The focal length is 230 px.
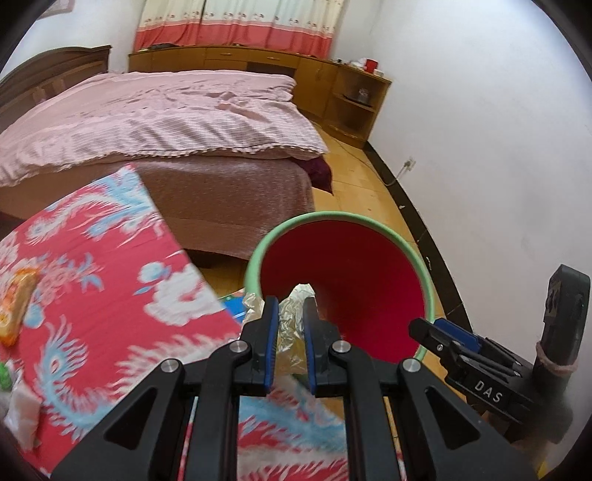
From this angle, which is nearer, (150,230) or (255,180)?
(150,230)

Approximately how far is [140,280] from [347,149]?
217.5 centimetres

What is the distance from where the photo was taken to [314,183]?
0.670 metres

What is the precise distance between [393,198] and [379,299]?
1.403m

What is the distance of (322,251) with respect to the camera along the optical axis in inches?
13.66

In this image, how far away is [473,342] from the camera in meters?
0.154

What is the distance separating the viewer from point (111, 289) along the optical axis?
0.510ft

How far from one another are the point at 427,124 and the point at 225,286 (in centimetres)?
152.7

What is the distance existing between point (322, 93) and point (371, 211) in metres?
1.689

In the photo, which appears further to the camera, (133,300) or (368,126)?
(368,126)

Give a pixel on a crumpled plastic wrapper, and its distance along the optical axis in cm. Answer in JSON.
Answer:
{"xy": [292, 315], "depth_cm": 12.1}

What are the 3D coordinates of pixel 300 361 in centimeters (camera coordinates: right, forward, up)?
(0.4, 11.6, -6.5)

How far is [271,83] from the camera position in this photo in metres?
1.151

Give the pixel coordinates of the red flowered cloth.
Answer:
(93,281)

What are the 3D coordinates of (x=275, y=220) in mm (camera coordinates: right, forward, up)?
(-49, 625, 67)

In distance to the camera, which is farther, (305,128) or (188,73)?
(188,73)

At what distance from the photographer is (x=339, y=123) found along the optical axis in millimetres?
2193

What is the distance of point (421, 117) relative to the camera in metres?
1.224

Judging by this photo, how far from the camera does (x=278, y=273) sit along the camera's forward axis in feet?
1.072
